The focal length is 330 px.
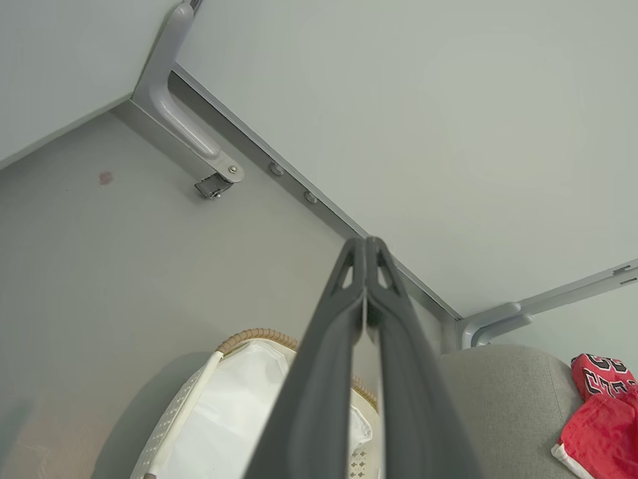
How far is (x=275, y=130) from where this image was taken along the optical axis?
651mm

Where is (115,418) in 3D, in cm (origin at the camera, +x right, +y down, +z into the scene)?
(-24.0, 21.2, 40.8)

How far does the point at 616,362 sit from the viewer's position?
1.685 feet

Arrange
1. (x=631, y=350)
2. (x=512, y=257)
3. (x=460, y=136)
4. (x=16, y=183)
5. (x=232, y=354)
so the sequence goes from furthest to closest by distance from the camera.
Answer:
(x=631, y=350)
(x=512, y=257)
(x=460, y=136)
(x=16, y=183)
(x=232, y=354)

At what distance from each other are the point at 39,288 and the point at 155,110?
29.5cm

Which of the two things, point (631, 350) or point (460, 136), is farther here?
point (631, 350)

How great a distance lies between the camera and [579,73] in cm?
43.8

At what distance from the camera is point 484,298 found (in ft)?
2.720

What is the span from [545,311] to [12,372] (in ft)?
3.378

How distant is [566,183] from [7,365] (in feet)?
2.839

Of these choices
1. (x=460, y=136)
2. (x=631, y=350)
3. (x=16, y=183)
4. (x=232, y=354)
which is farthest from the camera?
(x=631, y=350)

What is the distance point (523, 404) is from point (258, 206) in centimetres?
60.0

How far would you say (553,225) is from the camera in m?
0.628

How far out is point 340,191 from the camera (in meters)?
0.713

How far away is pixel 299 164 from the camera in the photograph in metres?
0.692

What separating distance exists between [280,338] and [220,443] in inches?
5.63

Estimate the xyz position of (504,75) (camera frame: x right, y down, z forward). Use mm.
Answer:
(294, -262, 473)

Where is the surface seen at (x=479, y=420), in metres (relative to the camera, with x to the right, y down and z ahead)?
(0.264, 0.299, 0.510)

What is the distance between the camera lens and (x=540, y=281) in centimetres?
74.1

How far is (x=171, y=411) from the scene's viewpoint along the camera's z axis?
1.156 ft

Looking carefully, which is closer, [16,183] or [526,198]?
[16,183]

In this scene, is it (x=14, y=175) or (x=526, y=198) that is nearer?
(x=14, y=175)

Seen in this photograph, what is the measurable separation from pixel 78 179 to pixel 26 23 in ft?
0.918
